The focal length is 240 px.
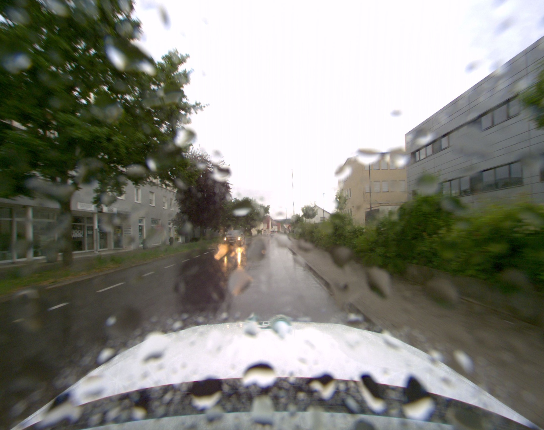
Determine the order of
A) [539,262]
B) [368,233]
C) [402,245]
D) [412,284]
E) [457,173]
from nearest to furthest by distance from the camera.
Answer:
[539,262]
[412,284]
[402,245]
[368,233]
[457,173]

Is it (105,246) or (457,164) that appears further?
(105,246)

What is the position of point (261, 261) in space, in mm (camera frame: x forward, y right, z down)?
(11444, -486, 2223)

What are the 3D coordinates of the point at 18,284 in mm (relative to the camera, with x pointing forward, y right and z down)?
(6371, -6938, 1874)

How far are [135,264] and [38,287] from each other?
14.8ft

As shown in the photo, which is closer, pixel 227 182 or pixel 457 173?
pixel 457 173

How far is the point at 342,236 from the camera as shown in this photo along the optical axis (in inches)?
488

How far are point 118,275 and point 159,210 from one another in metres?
21.5

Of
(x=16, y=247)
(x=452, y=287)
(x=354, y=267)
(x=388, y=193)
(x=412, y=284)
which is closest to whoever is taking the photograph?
(x=452, y=287)

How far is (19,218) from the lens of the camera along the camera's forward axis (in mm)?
13075

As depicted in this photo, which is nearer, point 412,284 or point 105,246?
point 412,284

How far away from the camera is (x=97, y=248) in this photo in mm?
17422

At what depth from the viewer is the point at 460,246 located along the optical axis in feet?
15.7

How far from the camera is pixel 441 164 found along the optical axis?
22258 mm

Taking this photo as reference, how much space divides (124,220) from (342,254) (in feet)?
65.3

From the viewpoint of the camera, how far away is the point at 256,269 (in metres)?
9.18

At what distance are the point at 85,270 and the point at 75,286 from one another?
7.02 feet

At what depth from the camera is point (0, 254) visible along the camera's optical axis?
12.7 meters

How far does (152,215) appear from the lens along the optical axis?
1026 inches

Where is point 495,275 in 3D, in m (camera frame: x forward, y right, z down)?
(3.97, 3.59, 0.98)

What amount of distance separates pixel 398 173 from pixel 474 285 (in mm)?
36296

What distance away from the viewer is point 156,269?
934 cm

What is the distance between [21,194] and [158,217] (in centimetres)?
2187
